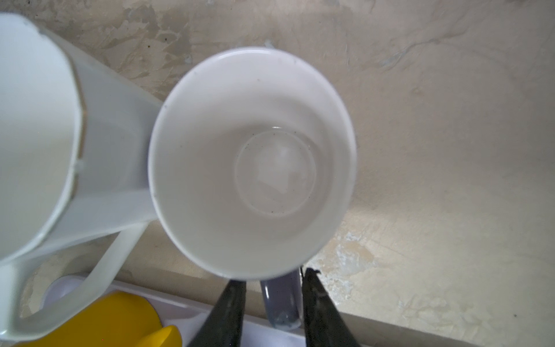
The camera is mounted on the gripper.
### How far across, left or right, is the white mug near (x=253, y=149) from the jaws?
Left by 1.6 cm.

### What advance is still needed to bring the fingertips level with the white mug near (x=253, y=149)?
9.5 cm.

### For pointing straight at the white mug near (x=253, y=149), is the needed shift up or down in the camera frame?
Up.

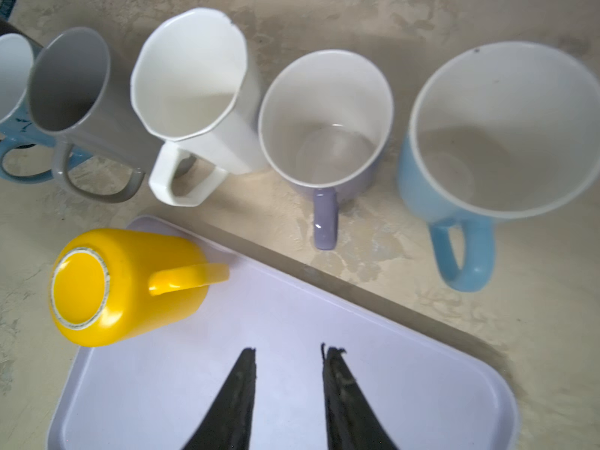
### How far across, left or right, is the yellow mug near (x=130, y=280) from the jaws?
Left by 10.6 cm.

### What advance is still needed to bring the fingertips level with the yellow mug near (x=130, y=280)?
7.5 cm.

### For pointing straight at the light blue mug near (x=517, y=100), is the needed shift up or down in the camera frame?
Up.

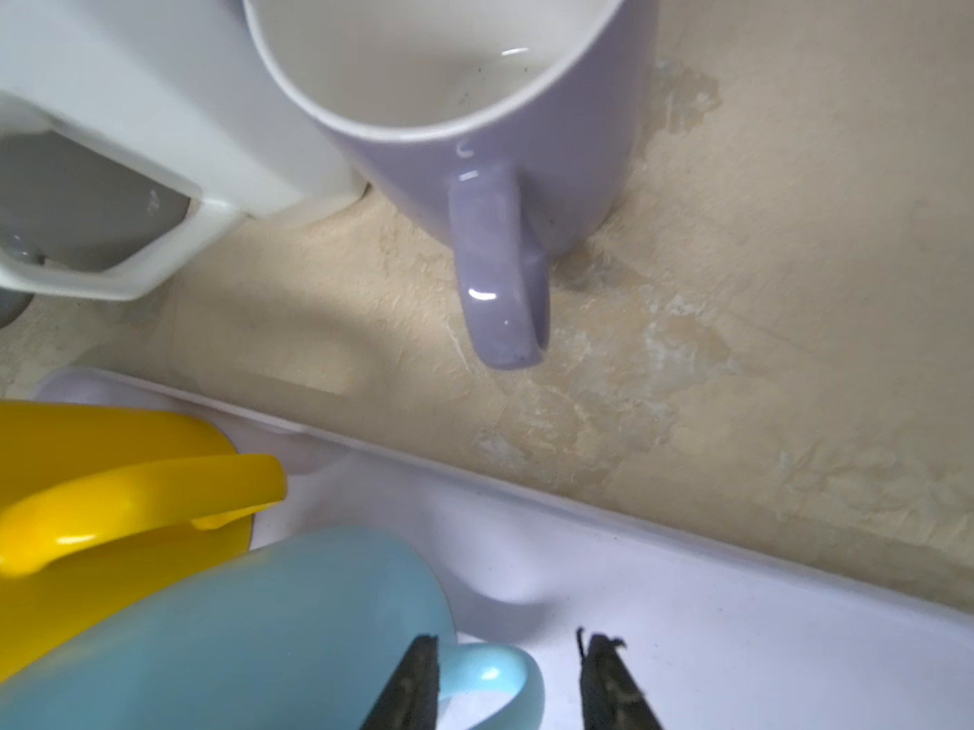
### How far across, left or right, is the yellow mug near (x=34, y=511) from the jaws?
Left by 10.6 cm.

### What advance is still needed to bring the fingertips level with the lilac mug near (x=443, y=128)?
3.4 cm.

### For pointing straight at the lilac mug near (x=443, y=128), is the needed shift up or down in the camera frame?
Up.

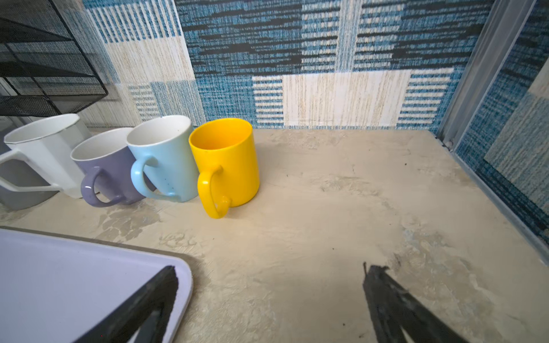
### How far across, left or right, is the yellow mug near (x=222, y=139) from the jaws?
Left by 7.1 cm.

### What advance is still needed to bring the fingertips level with the light blue mug near (x=155, y=147)?
15.5 cm.

